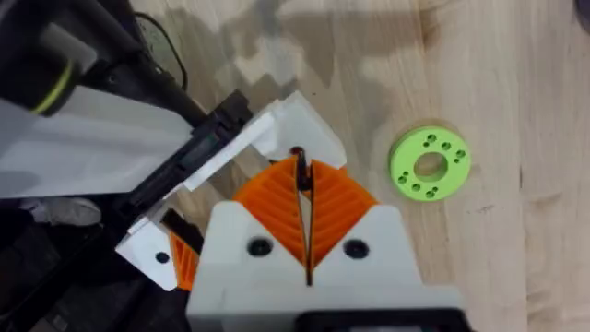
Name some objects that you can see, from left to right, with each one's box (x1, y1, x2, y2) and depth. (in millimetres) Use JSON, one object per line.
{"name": "white shoe", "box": [20, 197, 101, 227], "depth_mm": 1322}
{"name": "green plastic ring", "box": [389, 126, 471, 201], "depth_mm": 385}

